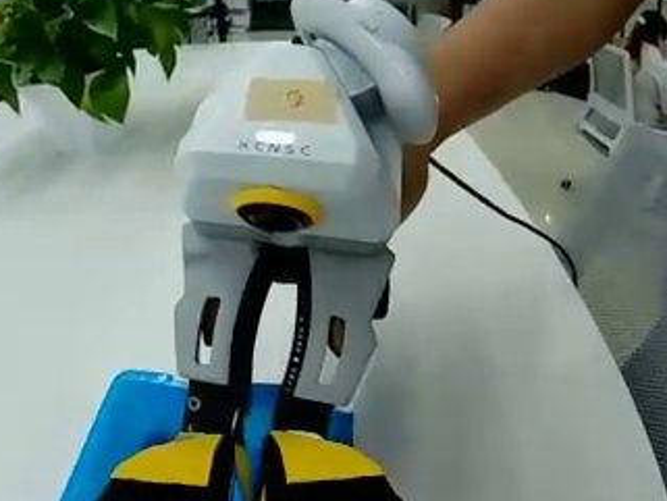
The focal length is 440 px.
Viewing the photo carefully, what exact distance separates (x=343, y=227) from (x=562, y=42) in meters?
0.188

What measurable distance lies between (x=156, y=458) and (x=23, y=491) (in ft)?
0.605

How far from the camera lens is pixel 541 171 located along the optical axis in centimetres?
257.8

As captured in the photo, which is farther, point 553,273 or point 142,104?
point 142,104

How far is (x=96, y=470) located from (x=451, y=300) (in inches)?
11.27

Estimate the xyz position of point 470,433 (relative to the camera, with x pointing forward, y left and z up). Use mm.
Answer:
(248, -89, -112)

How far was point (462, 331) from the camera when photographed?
1.066 feet

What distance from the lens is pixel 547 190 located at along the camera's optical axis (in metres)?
2.365

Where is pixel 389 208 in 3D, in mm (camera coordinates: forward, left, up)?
(134, -17, 13)

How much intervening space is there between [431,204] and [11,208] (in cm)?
51.3

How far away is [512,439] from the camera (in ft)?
0.798

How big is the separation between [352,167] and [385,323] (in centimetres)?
23.1

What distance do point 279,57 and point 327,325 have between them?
98 mm

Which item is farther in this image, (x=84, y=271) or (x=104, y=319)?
(x=84, y=271)

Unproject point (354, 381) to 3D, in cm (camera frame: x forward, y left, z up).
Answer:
(16.3, -0.9, -5.0)

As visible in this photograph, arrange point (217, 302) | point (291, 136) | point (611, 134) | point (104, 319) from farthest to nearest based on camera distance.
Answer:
point (611, 134), point (104, 319), point (217, 302), point (291, 136)

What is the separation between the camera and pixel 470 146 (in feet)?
2.161

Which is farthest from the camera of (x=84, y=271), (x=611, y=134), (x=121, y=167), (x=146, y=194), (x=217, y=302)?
(x=611, y=134)

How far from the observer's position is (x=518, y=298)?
1.181 feet

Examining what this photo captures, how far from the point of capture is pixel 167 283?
13.77 inches

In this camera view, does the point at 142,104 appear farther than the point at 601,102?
No

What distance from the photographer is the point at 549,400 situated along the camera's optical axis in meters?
0.269

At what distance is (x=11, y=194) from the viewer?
47.1 centimetres
